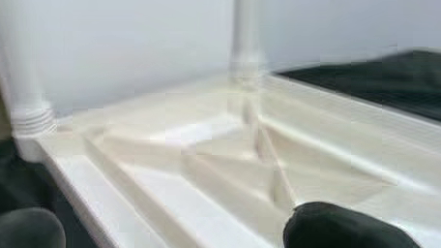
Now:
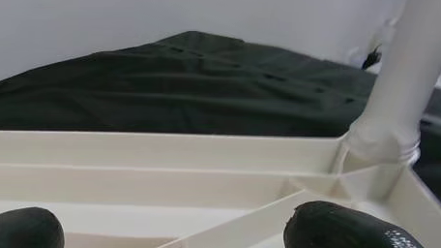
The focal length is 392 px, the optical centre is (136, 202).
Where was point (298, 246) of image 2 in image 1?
on the gripper
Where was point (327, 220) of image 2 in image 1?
on the gripper
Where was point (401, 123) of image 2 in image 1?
out of view
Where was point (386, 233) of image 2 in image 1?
on the gripper
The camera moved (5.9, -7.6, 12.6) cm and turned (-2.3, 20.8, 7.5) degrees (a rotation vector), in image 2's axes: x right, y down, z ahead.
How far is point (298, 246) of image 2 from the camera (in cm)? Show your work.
Same point in image 1: it moves with the camera, so can't triangulate
Depth: about 9.6 cm
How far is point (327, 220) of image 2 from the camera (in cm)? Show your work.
Same point in image 1: it moves with the camera, so can't triangulate
Depth: about 8.6 cm
